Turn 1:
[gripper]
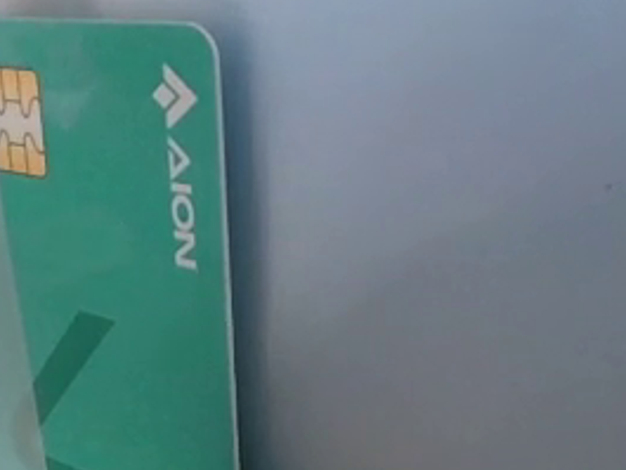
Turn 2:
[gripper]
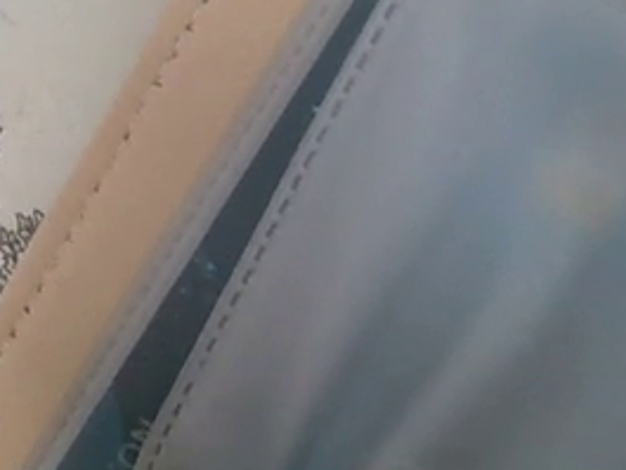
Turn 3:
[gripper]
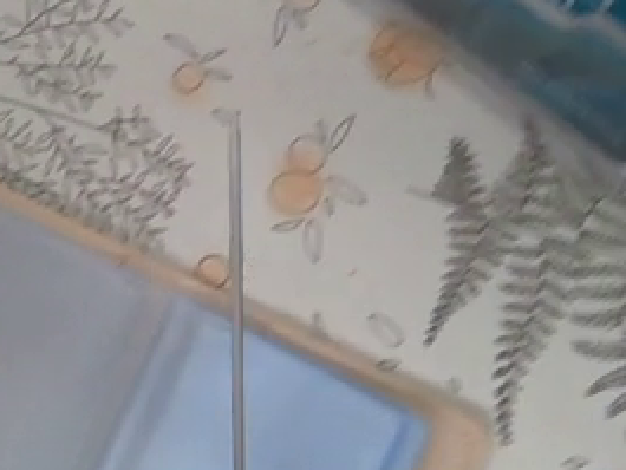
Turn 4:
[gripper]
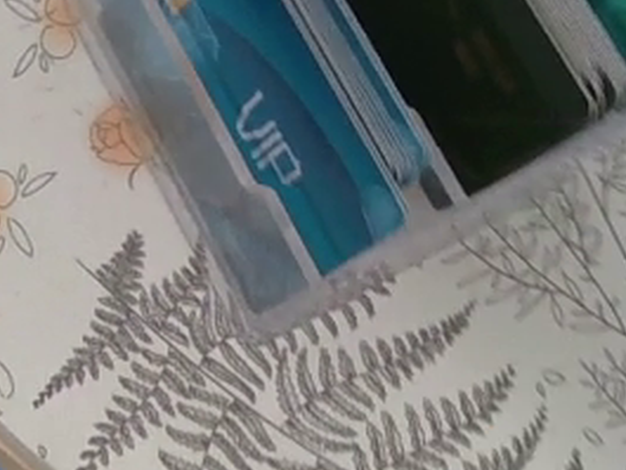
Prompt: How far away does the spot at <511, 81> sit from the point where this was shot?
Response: 18.7 cm

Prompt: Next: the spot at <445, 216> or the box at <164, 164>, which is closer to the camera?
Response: the spot at <445, 216>

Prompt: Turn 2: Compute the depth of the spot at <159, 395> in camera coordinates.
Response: 9.4 cm

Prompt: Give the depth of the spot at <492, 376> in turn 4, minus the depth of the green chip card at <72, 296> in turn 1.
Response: 13.3 cm

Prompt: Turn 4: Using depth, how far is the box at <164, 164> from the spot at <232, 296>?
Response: 3.7 cm

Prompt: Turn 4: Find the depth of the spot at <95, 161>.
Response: 23.6 cm

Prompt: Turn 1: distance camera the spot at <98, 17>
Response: 9.4 cm

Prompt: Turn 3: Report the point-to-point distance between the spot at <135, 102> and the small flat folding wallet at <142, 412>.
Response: 8.2 cm

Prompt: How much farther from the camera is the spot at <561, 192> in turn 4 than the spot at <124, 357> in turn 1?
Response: 14.3 cm

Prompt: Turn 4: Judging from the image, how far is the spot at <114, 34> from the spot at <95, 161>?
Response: 3.3 cm

